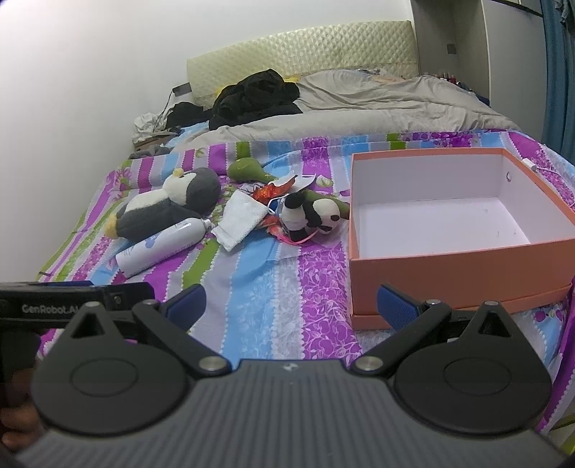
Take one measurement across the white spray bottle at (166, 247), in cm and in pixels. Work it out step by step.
Physical size: about 5.9 cm
Edges: (158, 232), (171, 257)
Size in pixels = sqrt((171 - 158)^2 + (257 - 232)^2) = 28 px
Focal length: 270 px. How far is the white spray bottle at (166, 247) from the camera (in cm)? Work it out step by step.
Depth = focal length * physical size / size in pixels = 270 * 5.9 / 28 = 56.9 cm
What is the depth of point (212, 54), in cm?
175.6
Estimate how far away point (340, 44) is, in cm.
166.2
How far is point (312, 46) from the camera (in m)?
1.702
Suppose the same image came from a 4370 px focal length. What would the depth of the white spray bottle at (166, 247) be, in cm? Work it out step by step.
Depth = focal length * physical size / size in pixels = 4370 * 5.9 / 28 = 920.8 cm
